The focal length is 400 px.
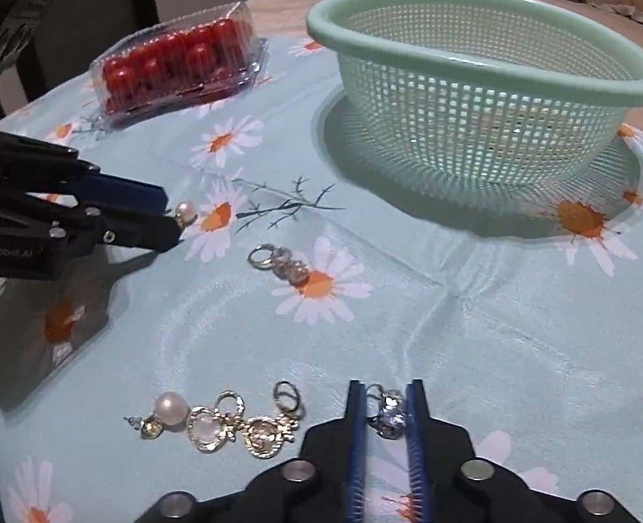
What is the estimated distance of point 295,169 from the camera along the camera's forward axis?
0.217 meters

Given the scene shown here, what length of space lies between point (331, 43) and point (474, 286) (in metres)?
0.122

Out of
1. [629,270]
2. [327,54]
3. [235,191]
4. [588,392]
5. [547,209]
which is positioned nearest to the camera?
[588,392]

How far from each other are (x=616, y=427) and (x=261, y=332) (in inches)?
5.20

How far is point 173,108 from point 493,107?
0.284 meters

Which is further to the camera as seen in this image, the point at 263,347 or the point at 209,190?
the point at 209,190

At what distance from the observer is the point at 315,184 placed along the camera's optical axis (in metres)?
0.205

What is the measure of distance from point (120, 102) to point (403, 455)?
36.8 cm

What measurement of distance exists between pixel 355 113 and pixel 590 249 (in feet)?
0.556

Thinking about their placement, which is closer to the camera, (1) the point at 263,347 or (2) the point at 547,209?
(1) the point at 263,347

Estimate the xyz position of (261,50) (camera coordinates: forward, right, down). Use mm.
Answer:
(364, -67, -214)

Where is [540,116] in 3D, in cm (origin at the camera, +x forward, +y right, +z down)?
(13.6, 8.5, -6.0)

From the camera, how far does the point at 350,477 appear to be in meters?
0.077

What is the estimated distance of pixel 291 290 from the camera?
15.8 centimetres

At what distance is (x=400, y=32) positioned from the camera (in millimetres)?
266

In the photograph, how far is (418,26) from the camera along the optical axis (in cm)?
26.7

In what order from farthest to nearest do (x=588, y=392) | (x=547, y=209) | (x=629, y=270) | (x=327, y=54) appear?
(x=327, y=54) → (x=547, y=209) → (x=629, y=270) → (x=588, y=392)

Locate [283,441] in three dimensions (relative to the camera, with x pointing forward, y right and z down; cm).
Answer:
(11.5, -1.3, 5.5)

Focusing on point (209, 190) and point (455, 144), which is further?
point (209, 190)

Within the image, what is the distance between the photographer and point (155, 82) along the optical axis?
313 mm

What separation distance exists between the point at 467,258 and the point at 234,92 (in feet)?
0.840

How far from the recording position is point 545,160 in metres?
0.163

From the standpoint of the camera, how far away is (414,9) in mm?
257
